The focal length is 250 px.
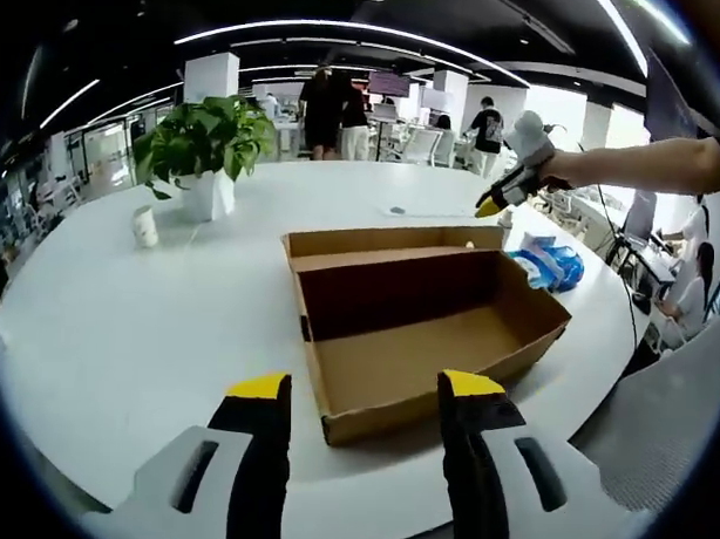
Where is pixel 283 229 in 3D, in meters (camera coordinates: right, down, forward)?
(-0.163, -0.085, 0.505)

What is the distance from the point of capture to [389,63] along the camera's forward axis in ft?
16.86

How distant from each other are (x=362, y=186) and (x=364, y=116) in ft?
7.67

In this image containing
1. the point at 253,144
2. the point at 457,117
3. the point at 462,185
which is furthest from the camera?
the point at 457,117

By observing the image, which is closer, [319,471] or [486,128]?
[319,471]

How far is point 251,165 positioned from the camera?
498mm

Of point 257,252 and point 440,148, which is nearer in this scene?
point 257,252

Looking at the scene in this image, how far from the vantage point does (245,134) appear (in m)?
0.46

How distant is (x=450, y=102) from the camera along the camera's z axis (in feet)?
10.46

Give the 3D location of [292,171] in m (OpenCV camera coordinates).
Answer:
(-0.259, -0.372, 0.871)

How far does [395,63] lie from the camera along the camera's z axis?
514.3 centimetres

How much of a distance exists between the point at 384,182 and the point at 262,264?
1.894ft

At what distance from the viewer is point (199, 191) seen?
456 millimetres

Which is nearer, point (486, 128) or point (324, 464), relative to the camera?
point (324, 464)

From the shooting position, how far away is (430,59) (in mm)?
4179

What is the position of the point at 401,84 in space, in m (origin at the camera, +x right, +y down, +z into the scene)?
(0.563, -2.573, 2.724)

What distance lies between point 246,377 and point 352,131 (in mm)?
2979

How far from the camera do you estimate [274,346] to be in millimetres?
276

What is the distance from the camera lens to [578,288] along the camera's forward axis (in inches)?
16.28

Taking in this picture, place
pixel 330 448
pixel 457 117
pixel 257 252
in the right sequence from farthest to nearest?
pixel 457 117
pixel 257 252
pixel 330 448

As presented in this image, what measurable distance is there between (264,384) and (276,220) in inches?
19.20

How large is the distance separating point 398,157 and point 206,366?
302.6 cm

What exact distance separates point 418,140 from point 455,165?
4.943 ft
